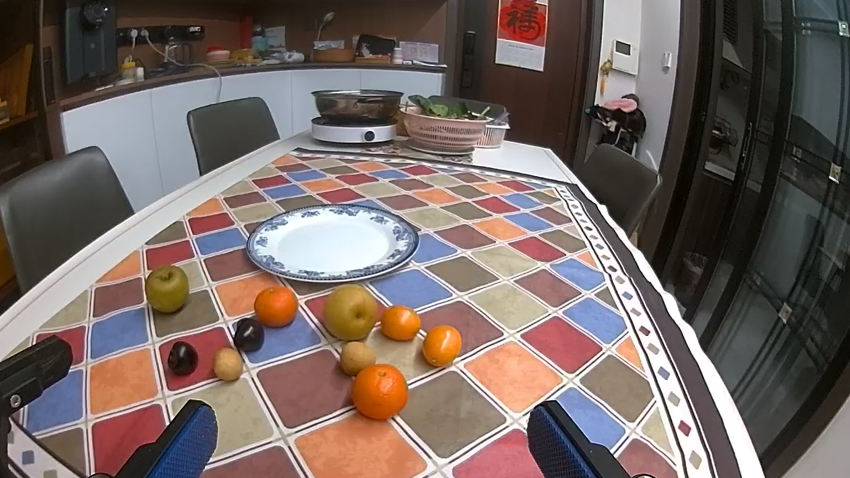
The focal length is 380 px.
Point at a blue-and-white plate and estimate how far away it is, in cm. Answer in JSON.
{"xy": [323, 242], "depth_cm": 48.7}
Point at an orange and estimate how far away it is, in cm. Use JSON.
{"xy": [378, 387], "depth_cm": 25.1}
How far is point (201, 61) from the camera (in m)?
1.599
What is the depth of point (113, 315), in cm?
34.7
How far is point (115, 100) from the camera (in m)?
0.889
